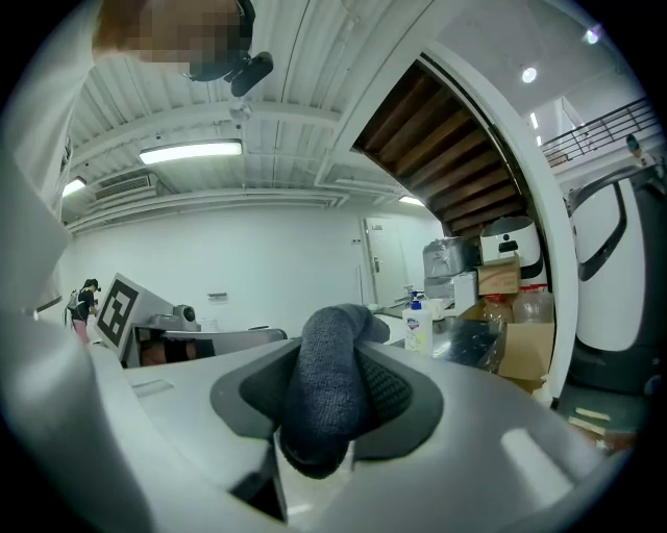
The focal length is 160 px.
camera depth of the dark grey cloth at <327, 385> (feet): 0.2
the spot at <331, 152> observed depth (feet): 5.7
distance camera to the spot at <310, 232> (feet): 9.4
depth excess of the spot at <336, 298> over the spot at <246, 132> (feet): 4.6
the spot at <226, 180>/the spot at <467, 180> closer to camera: spot at <467, 180>
lens-to-spot at <410, 253> distance (feet): 12.0
the spot at <331, 152> / the dark grey cloth at <327, 385> distance (feet): 7.2
